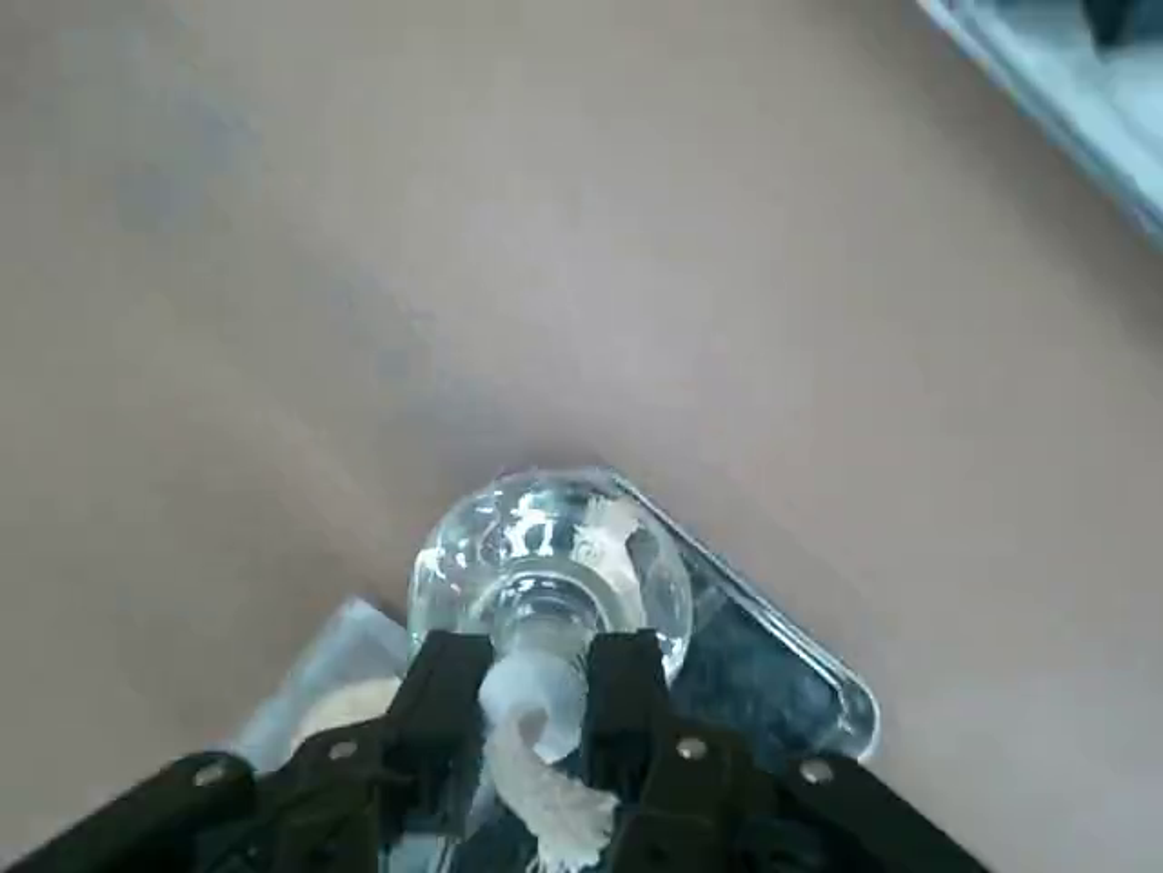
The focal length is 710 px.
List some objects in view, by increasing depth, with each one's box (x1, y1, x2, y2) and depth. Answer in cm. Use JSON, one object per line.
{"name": "clear plastic bag", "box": [227, 598, 409, 773], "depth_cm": 33.8}
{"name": "silver metal tray", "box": [918, 0, 1163, 242], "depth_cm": 35.5}
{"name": "silver metal tray", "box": [587, 469, 881, 769], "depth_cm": 36.2}

